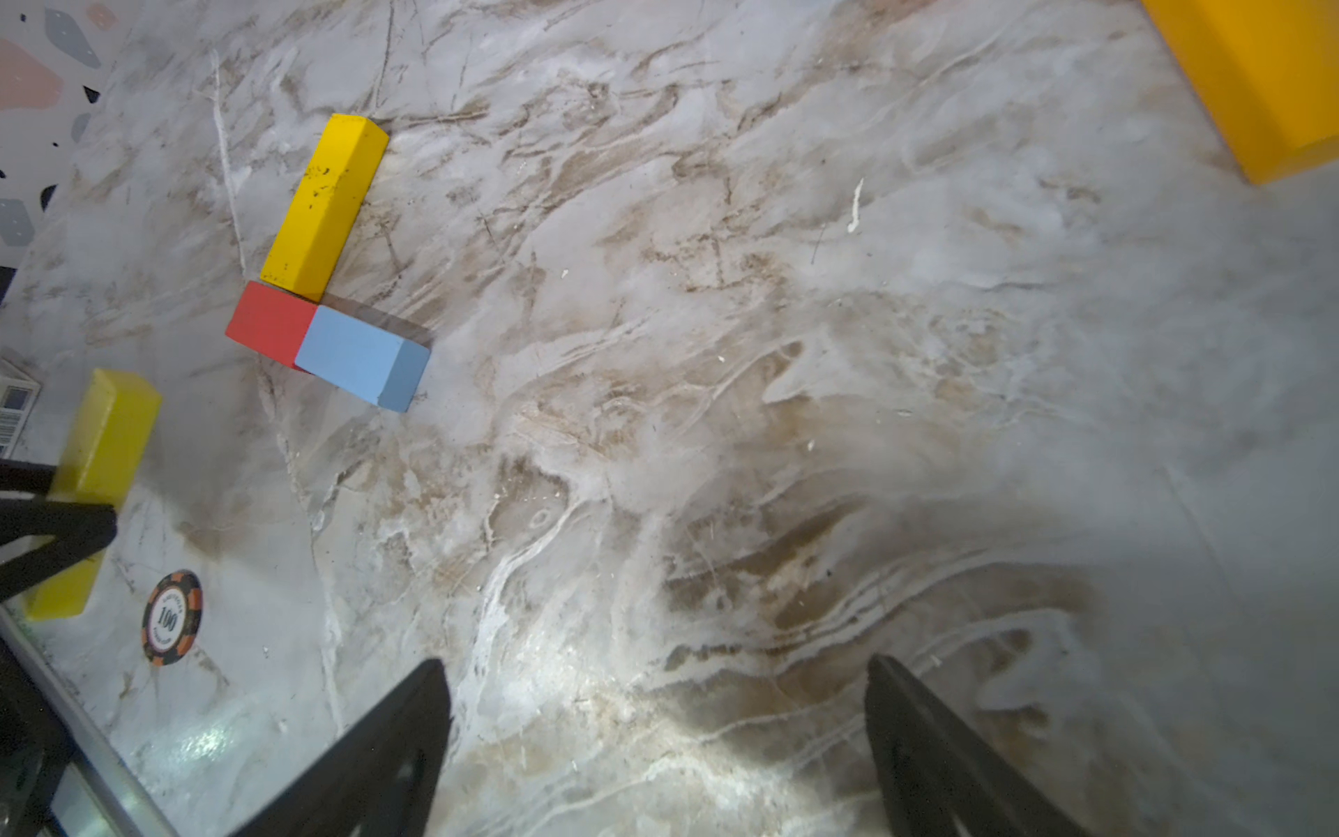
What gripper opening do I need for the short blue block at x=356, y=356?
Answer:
The short blue block at x=356, y=356: about 2.7 centimetres.
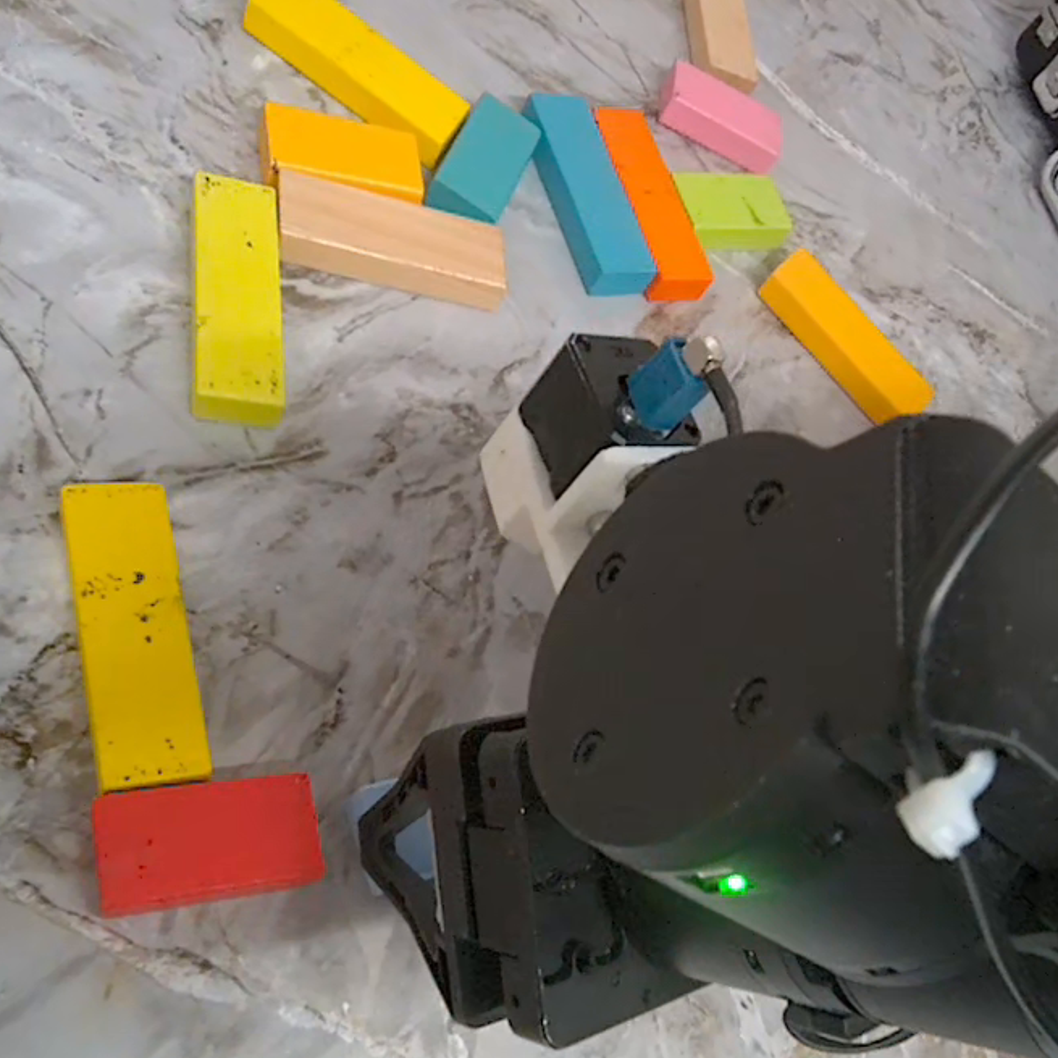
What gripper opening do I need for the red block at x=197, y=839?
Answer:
The red block at x=197, y=839: about 3.1 centimetres.
